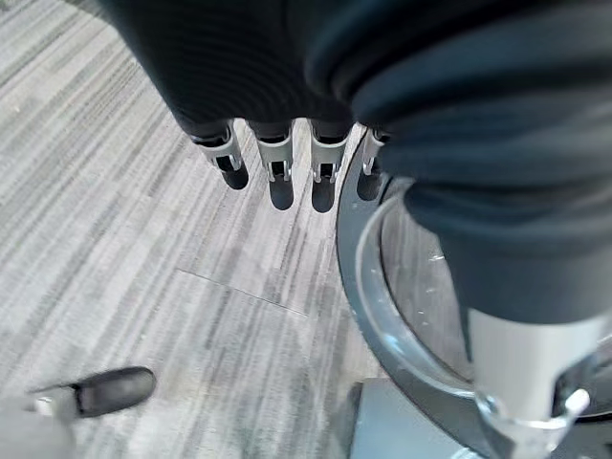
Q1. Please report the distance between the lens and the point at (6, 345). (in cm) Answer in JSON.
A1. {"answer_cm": 42.2}

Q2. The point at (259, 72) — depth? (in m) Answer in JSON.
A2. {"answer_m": 0.063}

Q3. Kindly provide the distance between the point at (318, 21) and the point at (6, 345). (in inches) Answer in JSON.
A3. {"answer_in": 23.8}

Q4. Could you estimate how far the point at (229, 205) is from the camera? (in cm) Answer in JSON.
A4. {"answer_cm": 63.9}

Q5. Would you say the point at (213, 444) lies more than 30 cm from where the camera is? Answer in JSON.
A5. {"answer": true}

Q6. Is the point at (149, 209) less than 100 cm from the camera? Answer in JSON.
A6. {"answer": true}

